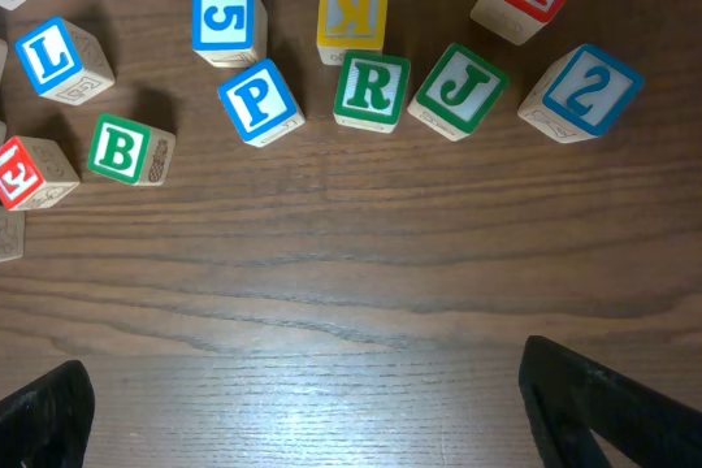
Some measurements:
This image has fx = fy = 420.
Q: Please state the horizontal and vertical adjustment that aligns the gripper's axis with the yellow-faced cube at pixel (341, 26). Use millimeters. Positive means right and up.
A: [21, 77]
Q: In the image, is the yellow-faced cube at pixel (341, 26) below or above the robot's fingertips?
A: Above.
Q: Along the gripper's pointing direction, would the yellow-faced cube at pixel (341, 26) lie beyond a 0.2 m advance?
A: No.
